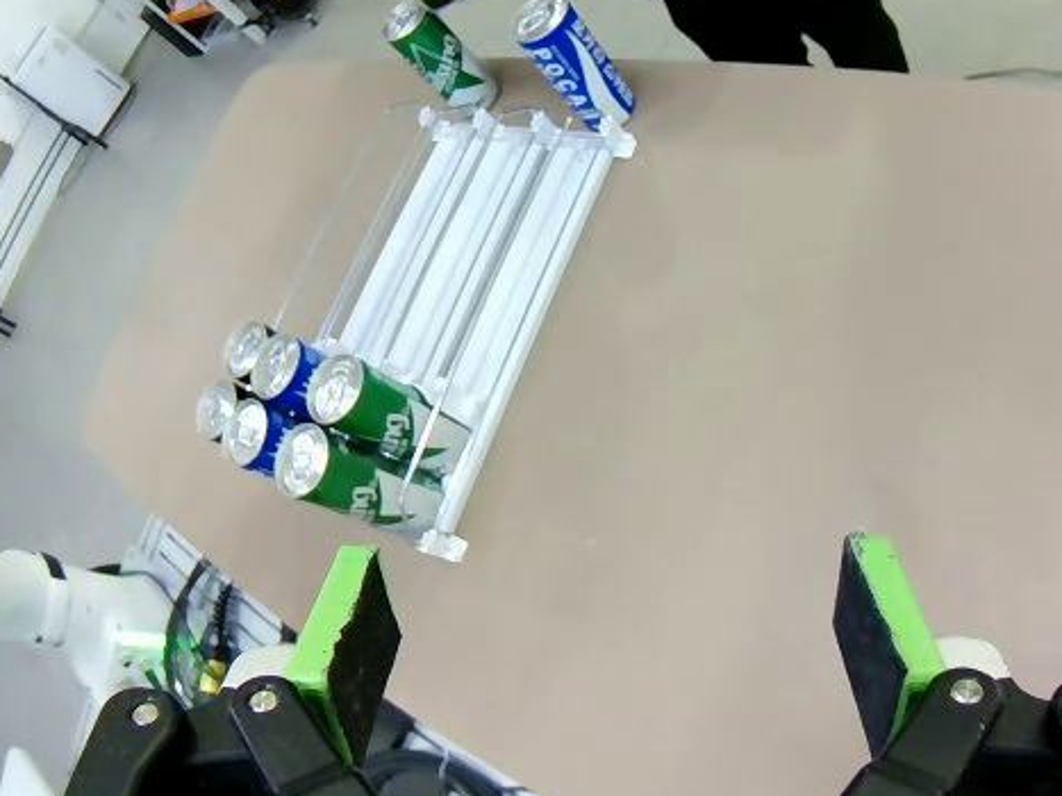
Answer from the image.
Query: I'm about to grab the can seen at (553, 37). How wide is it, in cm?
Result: 5.1 centimetres
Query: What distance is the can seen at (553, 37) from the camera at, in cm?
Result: 62.4 centimetres
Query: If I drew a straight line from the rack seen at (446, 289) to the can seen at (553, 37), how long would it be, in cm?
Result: 24.2 centimetres
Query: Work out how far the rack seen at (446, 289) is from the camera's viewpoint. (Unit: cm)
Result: 72.0 centimetres
